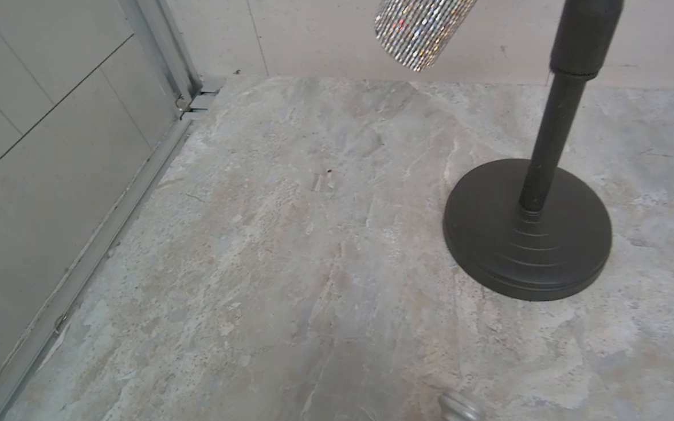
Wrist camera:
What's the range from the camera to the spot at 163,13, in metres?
0.408
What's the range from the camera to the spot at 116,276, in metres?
0.285
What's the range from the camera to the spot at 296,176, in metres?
0.317
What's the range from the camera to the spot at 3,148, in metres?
0.297
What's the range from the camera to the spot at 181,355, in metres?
0.232
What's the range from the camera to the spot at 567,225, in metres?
0.223
